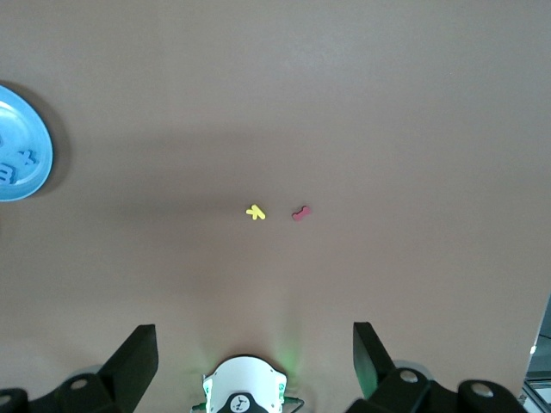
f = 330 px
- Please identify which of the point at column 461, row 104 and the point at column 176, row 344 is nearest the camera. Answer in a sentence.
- That's the point at column 461, row 104.
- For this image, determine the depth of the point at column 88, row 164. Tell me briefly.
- Looks like 58.1 cm.
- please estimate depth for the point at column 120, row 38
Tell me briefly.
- Approximately 51.4 cm.
